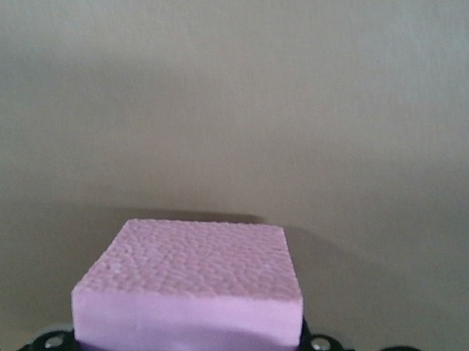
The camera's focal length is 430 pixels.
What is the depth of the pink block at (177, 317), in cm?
11.1
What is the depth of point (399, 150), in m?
0.168
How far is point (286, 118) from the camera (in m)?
0.168
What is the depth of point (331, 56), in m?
0.162
